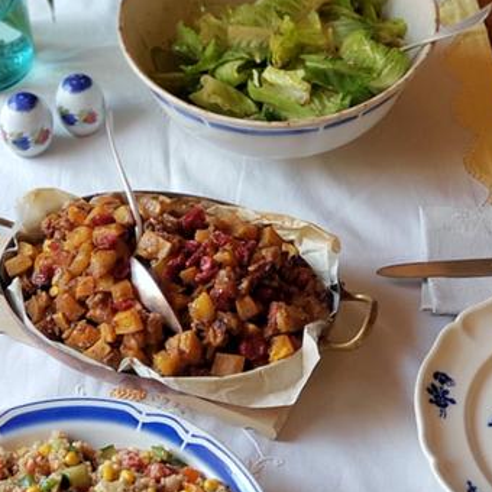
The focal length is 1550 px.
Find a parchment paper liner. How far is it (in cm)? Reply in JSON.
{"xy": [211, 388], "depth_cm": 111.1}
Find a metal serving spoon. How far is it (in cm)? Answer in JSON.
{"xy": [136, 264], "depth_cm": 116.6}
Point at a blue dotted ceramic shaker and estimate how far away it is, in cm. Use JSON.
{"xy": [26, 125], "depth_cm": 130.8}
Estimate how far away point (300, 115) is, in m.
1.267
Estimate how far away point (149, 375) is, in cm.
112.0
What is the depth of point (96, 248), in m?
1.180
